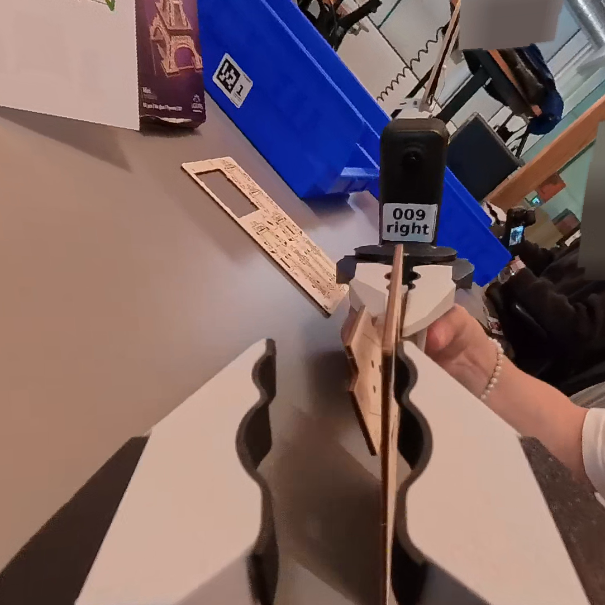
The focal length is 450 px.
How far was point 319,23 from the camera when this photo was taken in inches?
176.88

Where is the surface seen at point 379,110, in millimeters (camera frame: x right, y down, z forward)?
(110, -245, 673)

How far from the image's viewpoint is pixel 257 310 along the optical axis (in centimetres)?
32.5

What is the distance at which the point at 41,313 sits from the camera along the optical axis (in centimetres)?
20.9

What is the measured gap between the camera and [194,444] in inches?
3.56

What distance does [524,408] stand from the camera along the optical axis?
0.401 meters

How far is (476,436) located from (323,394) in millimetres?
221

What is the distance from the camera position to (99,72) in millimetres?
304

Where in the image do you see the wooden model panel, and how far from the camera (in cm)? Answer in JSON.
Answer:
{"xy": [388, 466], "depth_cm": 15.1}

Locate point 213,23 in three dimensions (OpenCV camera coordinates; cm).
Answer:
(-8.4, -26.3, 52.6)

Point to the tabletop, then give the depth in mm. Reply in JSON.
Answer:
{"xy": [33, 321], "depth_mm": 204}

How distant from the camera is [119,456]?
0.088 m

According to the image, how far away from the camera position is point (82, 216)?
0.896ft
